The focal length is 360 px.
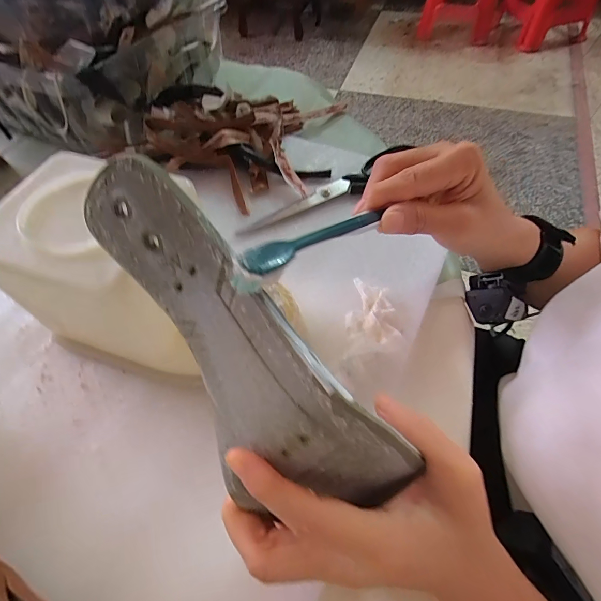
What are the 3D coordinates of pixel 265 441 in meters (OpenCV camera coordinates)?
(-0.015, 0.060, 0.153)

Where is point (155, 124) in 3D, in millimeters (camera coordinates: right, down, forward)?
(-160, -194, 400)

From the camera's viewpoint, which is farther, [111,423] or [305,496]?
[111,423]

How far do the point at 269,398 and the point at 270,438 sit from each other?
0.017 metres

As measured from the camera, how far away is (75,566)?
20.4 cm

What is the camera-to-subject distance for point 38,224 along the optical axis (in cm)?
20.9

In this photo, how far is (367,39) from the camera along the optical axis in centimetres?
209.0

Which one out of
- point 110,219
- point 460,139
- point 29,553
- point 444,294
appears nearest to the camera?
point 110,219

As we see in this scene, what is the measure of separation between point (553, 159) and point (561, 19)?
0.982m

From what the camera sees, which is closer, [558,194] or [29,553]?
[29,553]

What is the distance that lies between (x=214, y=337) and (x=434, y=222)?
148 mm

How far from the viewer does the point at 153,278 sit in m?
0.183

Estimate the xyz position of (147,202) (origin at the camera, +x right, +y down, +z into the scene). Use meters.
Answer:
(-0.073, -0.047, 0.173)

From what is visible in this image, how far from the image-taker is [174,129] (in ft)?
1.358

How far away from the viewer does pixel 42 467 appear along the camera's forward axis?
24.6 cm

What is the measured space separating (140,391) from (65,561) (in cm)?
10.5

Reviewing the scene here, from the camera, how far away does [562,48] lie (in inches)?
71.93

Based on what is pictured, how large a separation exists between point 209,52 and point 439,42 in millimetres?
1980

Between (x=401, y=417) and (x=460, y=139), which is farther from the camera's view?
(x=460, y=139)

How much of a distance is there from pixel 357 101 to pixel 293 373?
1.904 metres

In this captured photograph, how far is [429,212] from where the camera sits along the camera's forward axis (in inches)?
8.74

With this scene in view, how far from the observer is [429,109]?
166.0cm

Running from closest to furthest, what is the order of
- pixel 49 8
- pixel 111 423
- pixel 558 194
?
pixel 111 423 < pixel 49 8 < pixel 558 194
